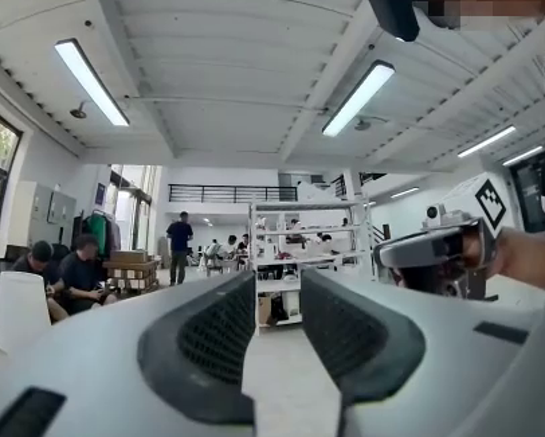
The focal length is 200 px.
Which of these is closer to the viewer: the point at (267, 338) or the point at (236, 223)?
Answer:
the point at (267, 338)
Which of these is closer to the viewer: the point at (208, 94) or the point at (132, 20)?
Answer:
the point at (132, 20)
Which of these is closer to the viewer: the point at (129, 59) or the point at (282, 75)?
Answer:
the point at (129, 59)
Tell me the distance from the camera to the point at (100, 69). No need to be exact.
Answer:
1.3 metres
